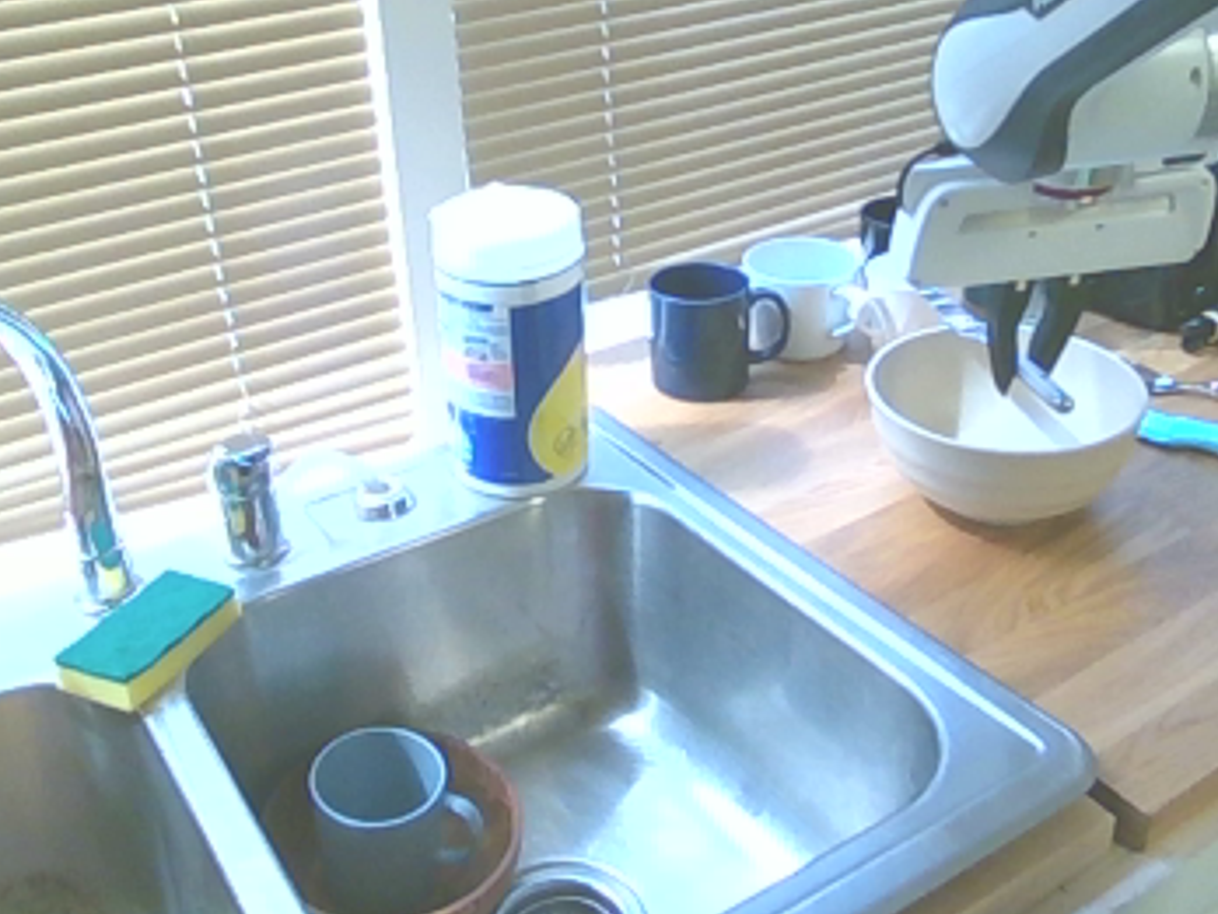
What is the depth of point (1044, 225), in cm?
84.4
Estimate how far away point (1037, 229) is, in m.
0.845
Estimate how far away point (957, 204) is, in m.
0.826
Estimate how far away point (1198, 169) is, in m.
0.828
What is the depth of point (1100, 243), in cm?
85.7
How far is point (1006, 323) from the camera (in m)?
0.890
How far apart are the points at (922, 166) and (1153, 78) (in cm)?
17.9
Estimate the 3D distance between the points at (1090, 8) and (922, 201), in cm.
23.7
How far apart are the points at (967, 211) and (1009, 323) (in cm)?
10.0
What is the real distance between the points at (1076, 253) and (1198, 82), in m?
0.207
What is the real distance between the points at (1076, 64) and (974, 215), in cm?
23.1
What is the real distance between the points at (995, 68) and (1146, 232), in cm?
26.3
